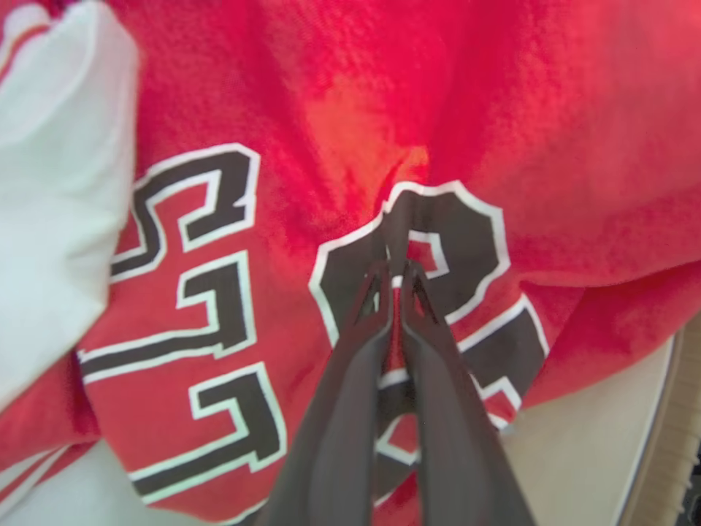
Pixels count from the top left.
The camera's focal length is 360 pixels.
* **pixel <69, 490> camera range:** 11.6 cm
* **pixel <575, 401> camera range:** 11.7 cm
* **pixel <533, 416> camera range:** 12.6 cm
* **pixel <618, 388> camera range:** 10.8 cm
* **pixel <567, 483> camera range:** 10.6 cm
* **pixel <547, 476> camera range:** 11.2 cm
